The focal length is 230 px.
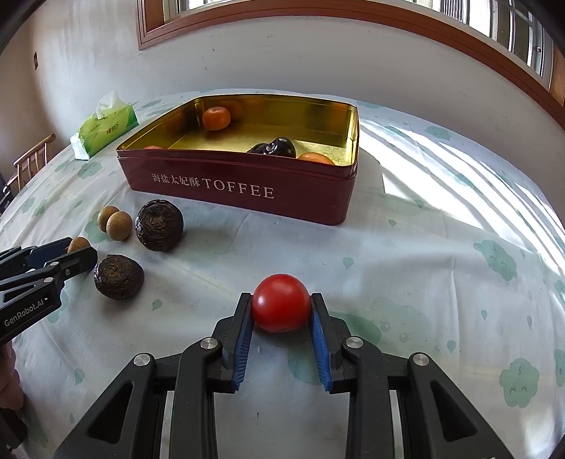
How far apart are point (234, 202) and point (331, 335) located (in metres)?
0.13

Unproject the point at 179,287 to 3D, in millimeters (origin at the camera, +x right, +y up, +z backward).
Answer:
(-67, -37, -133)

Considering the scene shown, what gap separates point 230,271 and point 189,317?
40mm

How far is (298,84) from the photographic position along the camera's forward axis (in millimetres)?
545

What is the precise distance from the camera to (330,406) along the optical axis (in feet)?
0.28

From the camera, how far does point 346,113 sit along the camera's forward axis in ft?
0.85

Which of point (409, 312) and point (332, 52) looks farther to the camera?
point (332, 52)

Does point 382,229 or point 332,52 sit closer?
point 382,229

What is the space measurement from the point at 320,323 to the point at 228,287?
6.7 centimetres

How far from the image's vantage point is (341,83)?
1.650 ft

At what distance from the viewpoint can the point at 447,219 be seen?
0.18 meters

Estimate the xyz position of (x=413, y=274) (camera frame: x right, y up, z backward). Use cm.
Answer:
(9.3, -3.1, -13.9)

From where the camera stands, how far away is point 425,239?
0.16 meters

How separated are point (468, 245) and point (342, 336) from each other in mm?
169

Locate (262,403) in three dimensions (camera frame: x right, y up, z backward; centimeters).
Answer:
(-1.0, -8.6, -8.8)

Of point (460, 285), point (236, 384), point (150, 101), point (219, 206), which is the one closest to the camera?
point (236, 384)

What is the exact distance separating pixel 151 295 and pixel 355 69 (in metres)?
0.63

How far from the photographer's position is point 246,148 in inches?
10.09

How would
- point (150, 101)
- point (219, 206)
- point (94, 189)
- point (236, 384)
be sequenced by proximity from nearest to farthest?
point (236, 384) < point (219, 206) < point (94, 189) < point (150, 101)

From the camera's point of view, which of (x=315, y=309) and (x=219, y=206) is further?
(x=219, y=206)

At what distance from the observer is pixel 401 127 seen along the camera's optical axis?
13.55 inches

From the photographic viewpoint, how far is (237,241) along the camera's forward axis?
0.16m

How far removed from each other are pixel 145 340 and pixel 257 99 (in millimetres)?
307
